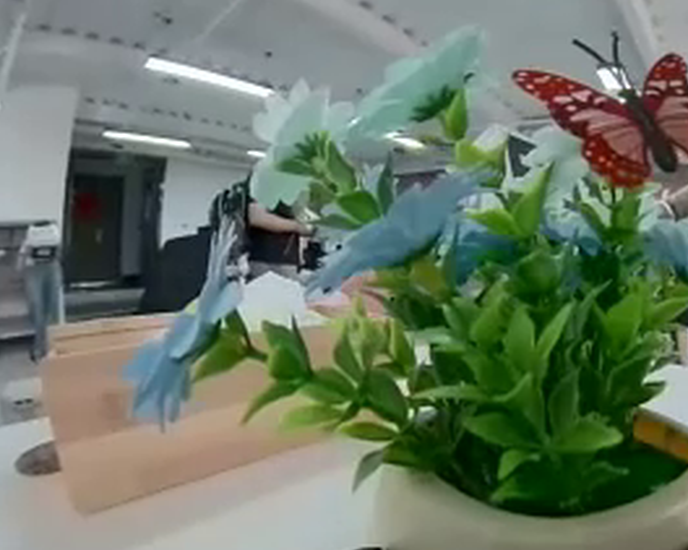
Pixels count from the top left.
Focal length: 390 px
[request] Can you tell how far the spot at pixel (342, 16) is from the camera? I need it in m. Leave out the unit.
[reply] 3.03
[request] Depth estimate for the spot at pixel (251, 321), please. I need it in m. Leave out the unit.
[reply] 0.34
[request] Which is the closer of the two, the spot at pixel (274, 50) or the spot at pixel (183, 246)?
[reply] spot at pixel (183, 246)
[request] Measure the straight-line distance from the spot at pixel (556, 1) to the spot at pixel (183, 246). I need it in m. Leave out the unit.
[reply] 2.77
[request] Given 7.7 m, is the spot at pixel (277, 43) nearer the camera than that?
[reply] Yep
